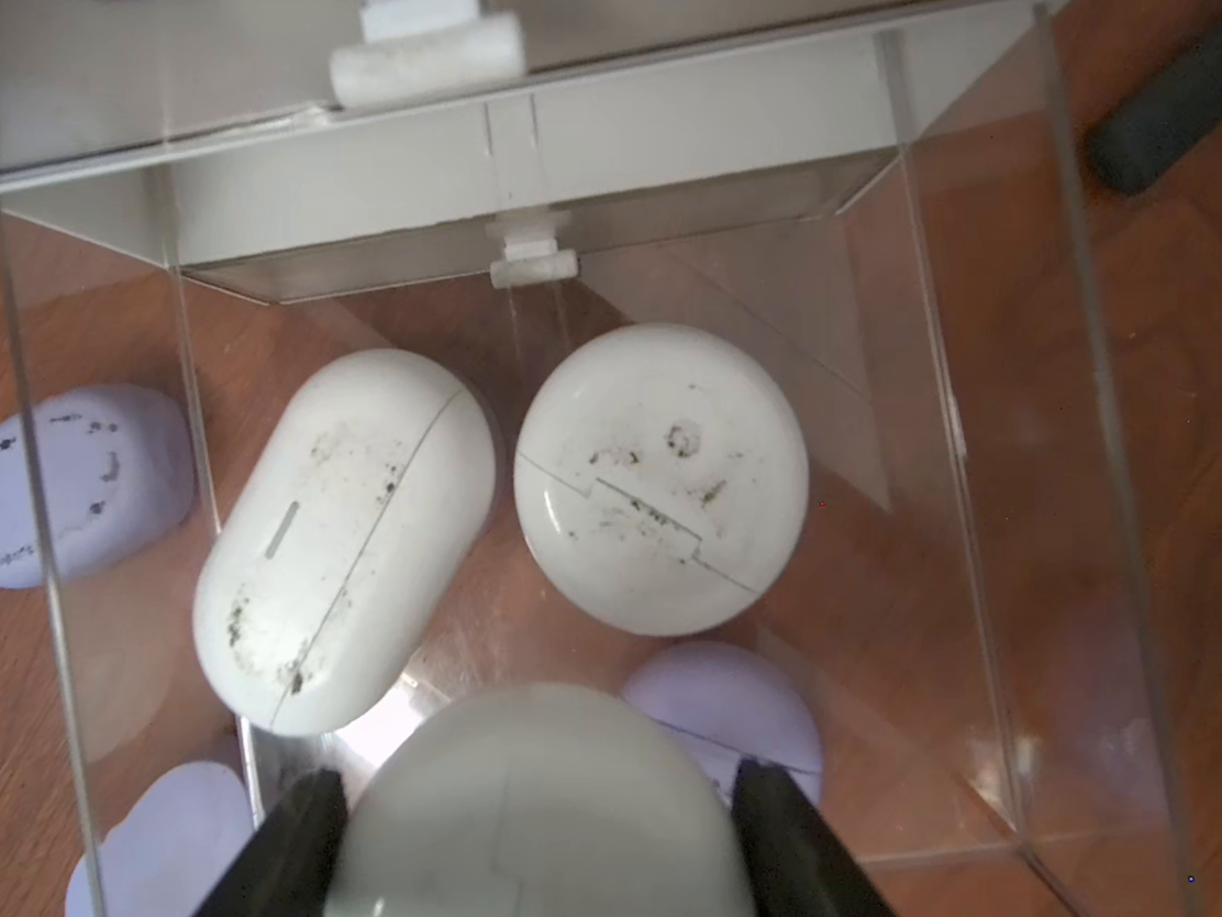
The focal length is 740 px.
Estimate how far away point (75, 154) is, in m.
0.101
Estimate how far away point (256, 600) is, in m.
0.122
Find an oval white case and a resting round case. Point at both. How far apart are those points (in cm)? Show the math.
Oval white case: pixel (342, 544), depth: about 12.1 cm
Resting round case: pixel (662, 482), depth: about 12.0 cm
Gap across the image: about 5.3 cm
Depth gap = 12.1 - 12.0 = 0.1 cm
Distance = sqrt(gap across the image^2 + depth gap^2) = sqrt(5.3^2 + 0.1^2) = 5.3 cm
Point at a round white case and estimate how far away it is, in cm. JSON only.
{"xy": [536, 882], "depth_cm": 7.4}
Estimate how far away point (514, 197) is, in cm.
14.7
